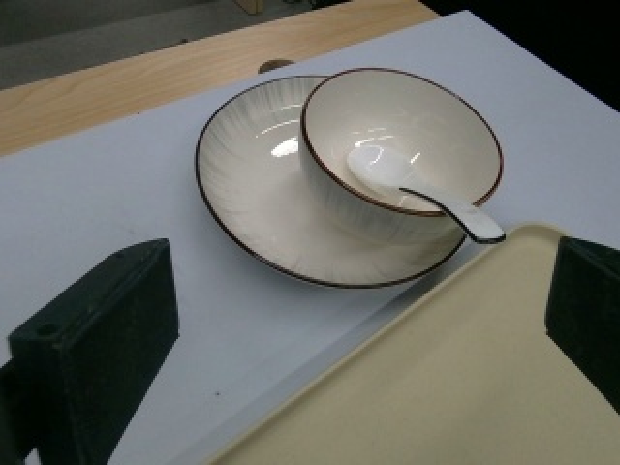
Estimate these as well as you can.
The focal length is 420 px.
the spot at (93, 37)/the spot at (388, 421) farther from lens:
The spot at (93, 37)
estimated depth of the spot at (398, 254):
25.5 centimeters
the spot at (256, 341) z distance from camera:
22.6 centimeters
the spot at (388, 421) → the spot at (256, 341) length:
7.9 centimeters
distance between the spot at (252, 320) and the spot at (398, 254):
9.5 centimeters
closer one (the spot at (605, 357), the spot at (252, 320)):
The spot at (605, 357)
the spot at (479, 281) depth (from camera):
26.6 centimeters
